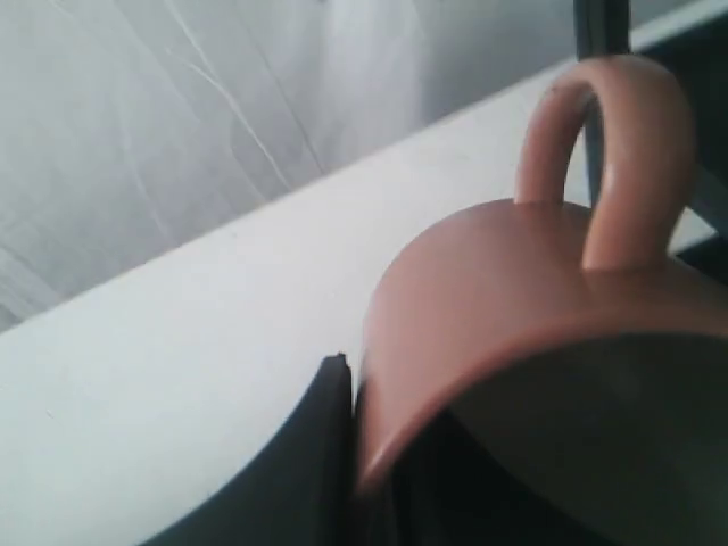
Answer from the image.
From this vantage point, how far off is the spot at pixel (425, 135)?
A) 574 mm
B) 2763 mm
C) 1259 mm
Answer: A)
Distance of the spot at pixel (238, 382) from the lens?
A) 430 mm
B) 282 mm
Answer: A)
I want to know how far the spot at pixel (425, 135) is from the spot at pixel (332, 436).
A) 915 mm
B) 516 mm
C) 291 mm
Answer: B)
Quick check: how far is the spot at pixel (238, 382) from the spot at pixel (557, 469)?
A) 337 mm
B) 646 mm
Answer: A)
How much more remote from the camera is the spot at pixel (192, 443) than the spot at pixel (332, 436)?
A) 1075 mm
B) 322 mm
C) 589 mm
D) 176 mm
Answer: B)
Compute the norm of the vector from the spot at pixel (464, 35) to the spot at pixel (231, 390).
A) 942 mm
B) 1999 mm
C) 444 mm
Answer: C)
